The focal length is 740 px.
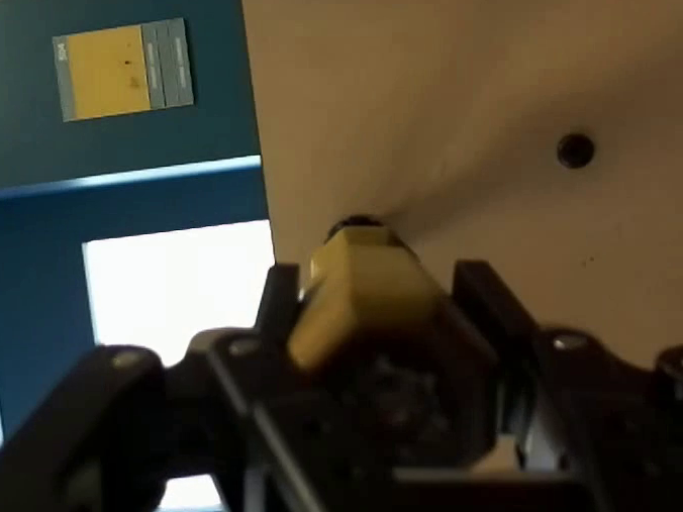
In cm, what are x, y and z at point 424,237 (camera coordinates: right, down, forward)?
(3.1, -0.7, 29.3)

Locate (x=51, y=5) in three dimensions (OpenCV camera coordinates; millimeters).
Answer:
(-689, -597, 1667)

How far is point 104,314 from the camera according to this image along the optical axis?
9.497ft

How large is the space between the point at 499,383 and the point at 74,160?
1.733m

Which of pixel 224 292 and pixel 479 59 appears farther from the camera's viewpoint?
pixel 224 292

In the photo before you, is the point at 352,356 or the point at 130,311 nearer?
the point at 352,356

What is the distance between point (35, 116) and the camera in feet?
5.562

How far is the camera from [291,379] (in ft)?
0.372

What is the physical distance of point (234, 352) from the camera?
0.125 meters

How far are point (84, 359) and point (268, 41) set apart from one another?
196mm

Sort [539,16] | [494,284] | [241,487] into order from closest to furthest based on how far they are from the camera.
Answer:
[241,487], [494,284], [539,16]

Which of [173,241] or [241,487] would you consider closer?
[241,487]

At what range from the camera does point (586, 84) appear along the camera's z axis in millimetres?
283

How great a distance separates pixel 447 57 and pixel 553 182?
0.061 metres

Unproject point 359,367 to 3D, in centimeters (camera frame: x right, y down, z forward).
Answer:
(0.3, 2.0, 13.4)

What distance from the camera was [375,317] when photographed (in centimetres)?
13.5

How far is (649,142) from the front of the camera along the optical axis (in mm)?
285

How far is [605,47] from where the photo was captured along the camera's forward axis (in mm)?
281

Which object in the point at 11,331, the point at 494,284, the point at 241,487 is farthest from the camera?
the point at 11,331

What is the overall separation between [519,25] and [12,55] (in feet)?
5.508

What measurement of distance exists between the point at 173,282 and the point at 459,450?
284.7 cm

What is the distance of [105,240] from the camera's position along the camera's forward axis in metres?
2.859

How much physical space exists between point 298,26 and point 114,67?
5.102 ft
